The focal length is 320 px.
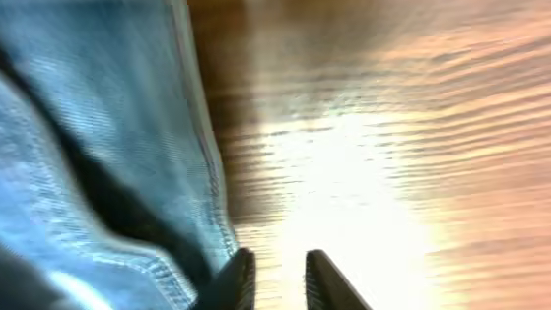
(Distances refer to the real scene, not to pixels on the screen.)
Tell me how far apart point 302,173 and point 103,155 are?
0.075 m

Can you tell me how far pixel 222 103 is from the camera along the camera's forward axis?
114mm

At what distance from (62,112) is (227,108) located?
56mm

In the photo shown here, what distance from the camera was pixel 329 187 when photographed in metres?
0.132

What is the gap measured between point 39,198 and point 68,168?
0.019 metres

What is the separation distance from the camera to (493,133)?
4.44 inches

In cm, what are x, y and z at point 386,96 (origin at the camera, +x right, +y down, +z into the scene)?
(3.8, -2.0, 10.8)

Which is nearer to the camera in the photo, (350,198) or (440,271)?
(350,198)

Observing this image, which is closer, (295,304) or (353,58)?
(353,58)

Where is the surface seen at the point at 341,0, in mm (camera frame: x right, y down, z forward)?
(19, -45, 92)

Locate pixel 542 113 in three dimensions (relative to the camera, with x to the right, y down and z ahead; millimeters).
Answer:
(91, -14, 107)

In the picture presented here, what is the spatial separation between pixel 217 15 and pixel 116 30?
3.0cm

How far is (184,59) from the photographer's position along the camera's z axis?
10.2cm

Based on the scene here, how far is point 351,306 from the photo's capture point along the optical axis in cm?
6.0

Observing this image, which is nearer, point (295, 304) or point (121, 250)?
point (121, 250)

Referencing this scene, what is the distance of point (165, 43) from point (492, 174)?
12.8 cm

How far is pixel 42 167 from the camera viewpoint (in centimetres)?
11.8

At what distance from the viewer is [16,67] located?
101 millimetres

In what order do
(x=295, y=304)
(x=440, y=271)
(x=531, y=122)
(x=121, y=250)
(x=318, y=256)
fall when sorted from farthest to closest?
(x=295, y=304) → (x=440, y=271) → (x=121, y=250) → (x=531, y=122) → (x=318, y=256)

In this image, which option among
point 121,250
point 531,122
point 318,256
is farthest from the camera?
point 121,250

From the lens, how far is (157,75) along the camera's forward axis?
4.06 inches

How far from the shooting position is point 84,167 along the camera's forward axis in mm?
120
